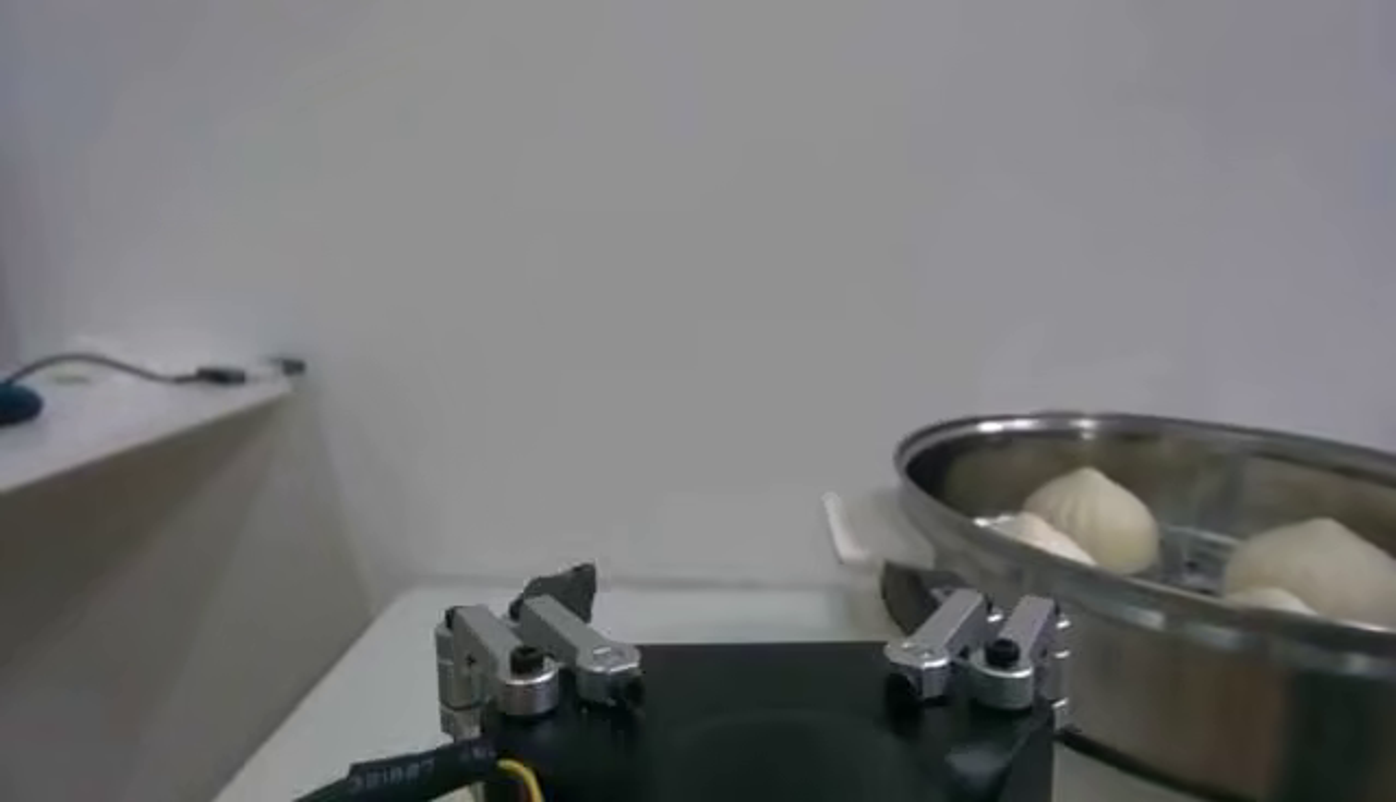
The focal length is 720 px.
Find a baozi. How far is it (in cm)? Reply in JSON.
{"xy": [1078, 502], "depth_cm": 41.4}
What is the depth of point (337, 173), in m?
0.623
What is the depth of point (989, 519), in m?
0.453
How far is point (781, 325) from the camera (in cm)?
64.2
